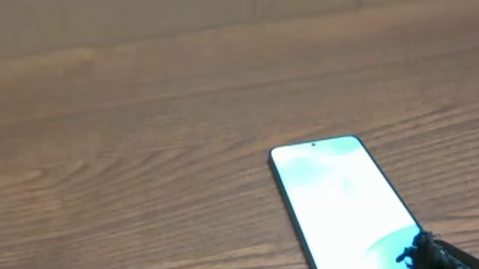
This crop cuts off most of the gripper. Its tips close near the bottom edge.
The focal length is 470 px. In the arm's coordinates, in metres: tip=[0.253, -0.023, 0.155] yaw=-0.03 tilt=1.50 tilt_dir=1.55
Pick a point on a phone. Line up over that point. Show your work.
Phone: at (353, 221)
Going straight down, the gripper lands: below the image
Error right in the image: about 0.091 m
Error up in the image: about 0.156 m
Image right, in the arm's axes = (cos(yaw), sin(yaw)) = (cos(-0.03), sin(-0.03)) = (1.000, -0.030)
Image up, in the arm's axes = (-sin(yaw), cos(yaw)) = (0.030, 1.000)
Move = error right * image right + error up * image up = 0.091 * (1.000, -0.030) + 0.156 * (0.030, 1.000) = (0.096, 0.153) m
New position = tip + move = (0.253, -0.023) + (0.096, 0.153) = (0.349, 0.130) m
Distance to move = sqrt(0.096^2 + 0.153^2) = 0.181 m
Already lined up (within 0.02 m)? 0.181 >= 0.02, so no
